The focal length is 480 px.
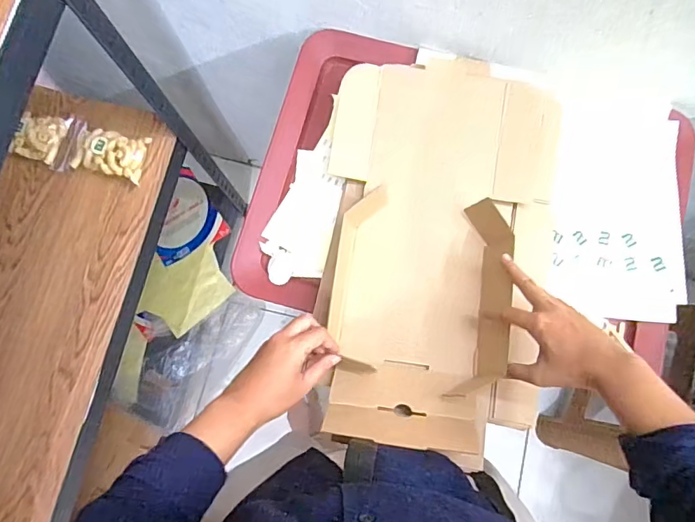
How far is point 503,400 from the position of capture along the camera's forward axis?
527 mm

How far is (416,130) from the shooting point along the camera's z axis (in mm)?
602

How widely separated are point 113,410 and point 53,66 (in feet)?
2.47

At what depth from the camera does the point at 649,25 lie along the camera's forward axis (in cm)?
48.7

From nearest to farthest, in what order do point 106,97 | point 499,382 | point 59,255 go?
1. point 499,382
2. point 59,255
3. point 106,97

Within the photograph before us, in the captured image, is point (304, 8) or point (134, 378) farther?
point (134, 378)

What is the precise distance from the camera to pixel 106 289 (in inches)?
30.52

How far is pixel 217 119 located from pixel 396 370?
68.4 cm

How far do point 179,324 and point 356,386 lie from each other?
2.397 ft

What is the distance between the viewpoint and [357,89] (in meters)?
0.59

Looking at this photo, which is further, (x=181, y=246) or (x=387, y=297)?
(x=181, y=246)

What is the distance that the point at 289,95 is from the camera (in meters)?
0.63

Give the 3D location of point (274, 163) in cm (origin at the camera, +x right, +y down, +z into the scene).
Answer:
(-9.2, -12.4, 61.1)

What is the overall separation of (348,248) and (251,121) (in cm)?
54.0

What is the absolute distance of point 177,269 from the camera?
1149 mm

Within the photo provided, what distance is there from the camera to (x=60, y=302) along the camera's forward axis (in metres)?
0.78

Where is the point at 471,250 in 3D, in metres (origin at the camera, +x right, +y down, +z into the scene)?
(0.150, -0.013, 0.573)

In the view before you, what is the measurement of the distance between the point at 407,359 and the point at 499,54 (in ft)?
1.30

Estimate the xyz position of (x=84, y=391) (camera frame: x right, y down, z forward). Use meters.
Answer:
(-0.401, 0.200, 0.747)

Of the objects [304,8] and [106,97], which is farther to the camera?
[106,97]

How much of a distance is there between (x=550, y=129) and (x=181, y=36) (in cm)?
59.1

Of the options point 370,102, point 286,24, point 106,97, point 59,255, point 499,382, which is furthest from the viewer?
point 106,97

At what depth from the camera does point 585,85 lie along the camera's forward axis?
0.59 metres
